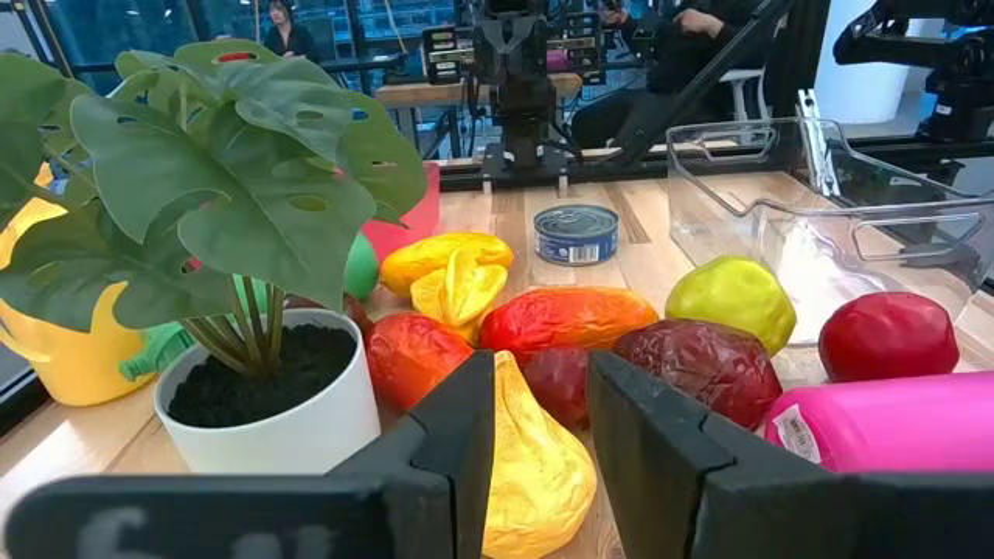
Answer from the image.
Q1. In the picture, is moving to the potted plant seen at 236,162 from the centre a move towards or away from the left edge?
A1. towards

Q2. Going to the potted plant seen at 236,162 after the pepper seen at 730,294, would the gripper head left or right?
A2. left

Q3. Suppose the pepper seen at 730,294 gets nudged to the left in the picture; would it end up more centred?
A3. yes

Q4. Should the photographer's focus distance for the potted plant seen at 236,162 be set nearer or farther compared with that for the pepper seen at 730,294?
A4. nearer

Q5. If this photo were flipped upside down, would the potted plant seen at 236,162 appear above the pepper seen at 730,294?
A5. no

